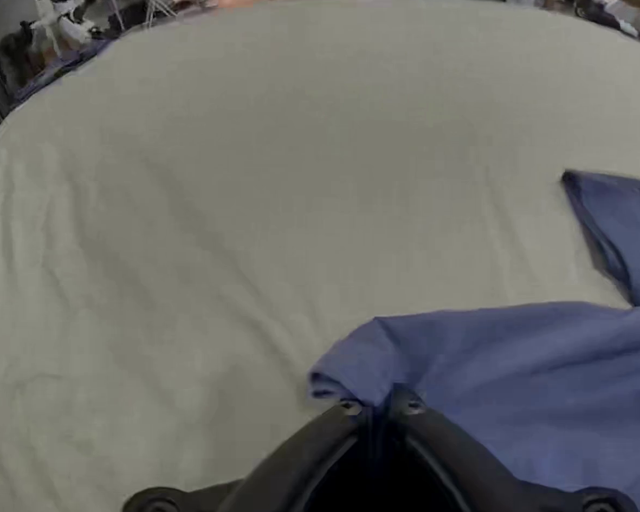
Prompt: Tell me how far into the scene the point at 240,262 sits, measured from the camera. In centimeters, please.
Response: About 17.0 centimeters

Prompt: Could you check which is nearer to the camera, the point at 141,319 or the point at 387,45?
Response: The point at 141,319

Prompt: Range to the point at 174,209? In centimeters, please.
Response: About 19.6 centimeters

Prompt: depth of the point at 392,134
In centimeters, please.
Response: About 21.2 centimeters

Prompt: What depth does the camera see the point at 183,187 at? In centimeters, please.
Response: About 20.7 centimeters

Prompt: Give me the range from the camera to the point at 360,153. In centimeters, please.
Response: About 20.4 centimeters

